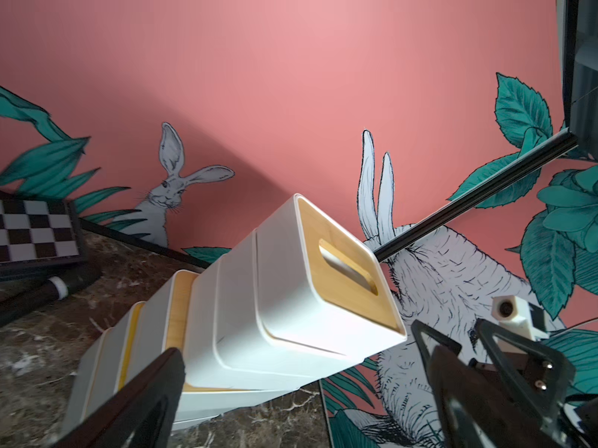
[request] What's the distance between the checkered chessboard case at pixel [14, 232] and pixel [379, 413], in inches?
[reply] Roughly 36.2 inches
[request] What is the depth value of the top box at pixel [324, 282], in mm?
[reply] Roughly 211 millimetres
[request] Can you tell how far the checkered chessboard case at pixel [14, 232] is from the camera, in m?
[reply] Roughly 0.422 metres
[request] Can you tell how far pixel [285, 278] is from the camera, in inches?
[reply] Roughly 8.4 inches
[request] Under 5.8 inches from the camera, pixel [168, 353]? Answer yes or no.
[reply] Yes
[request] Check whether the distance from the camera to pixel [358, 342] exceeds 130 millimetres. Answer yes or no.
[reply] Yes
